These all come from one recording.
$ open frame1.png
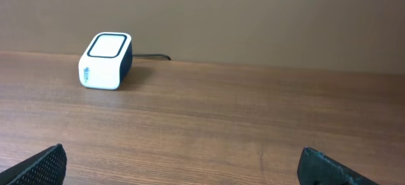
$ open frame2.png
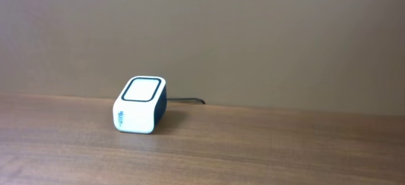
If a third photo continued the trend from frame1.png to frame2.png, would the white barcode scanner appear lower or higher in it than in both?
lower

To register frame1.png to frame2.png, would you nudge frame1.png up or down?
down

